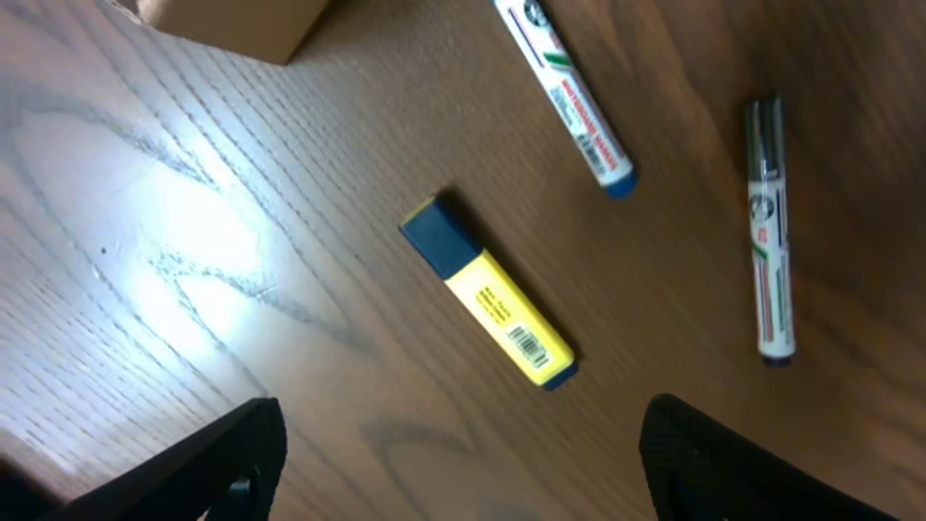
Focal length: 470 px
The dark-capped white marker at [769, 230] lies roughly 20 cm from the fingertips.
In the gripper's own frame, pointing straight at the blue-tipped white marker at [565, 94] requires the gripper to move up.
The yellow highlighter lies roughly 13 cm from the fingertips.
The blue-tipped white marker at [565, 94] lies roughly 15 cm from the fingertips.
